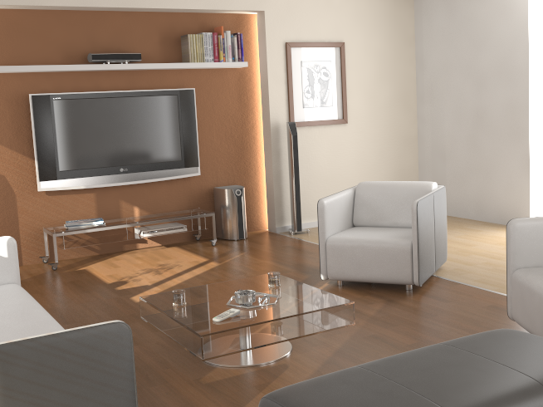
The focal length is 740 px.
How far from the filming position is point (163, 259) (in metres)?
6.80

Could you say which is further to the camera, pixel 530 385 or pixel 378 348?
pixel 378 348

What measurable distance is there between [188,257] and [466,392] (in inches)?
177

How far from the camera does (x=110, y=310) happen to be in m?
5.20

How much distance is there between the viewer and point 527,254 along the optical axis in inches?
165

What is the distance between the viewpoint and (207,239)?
766cm

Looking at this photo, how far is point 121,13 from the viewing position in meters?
7.07

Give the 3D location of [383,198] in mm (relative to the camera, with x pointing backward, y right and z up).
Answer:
(-5796, 885, 43)

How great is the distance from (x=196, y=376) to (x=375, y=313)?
4.63 feet

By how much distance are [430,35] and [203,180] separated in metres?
3.07

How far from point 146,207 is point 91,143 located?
854 millimetres

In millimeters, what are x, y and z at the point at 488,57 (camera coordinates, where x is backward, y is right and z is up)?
(-7508, 2245, 1506)

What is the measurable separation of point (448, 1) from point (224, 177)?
3.10 meters

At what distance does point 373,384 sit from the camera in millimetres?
2701

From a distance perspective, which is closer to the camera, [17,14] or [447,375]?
[447,375]

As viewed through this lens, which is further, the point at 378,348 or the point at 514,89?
the point at 514,89

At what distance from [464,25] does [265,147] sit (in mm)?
2495

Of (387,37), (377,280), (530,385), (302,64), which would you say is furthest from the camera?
(387,37)

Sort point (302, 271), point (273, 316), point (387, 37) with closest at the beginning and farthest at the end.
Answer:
point (273, 316) → point (302, 271) → point (387, 37)

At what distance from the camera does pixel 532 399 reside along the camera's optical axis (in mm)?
2592

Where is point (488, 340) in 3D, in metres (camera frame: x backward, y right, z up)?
(-3.11, 0.93, -0.58)

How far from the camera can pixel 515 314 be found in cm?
416

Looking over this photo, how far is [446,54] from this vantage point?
8.05 meters
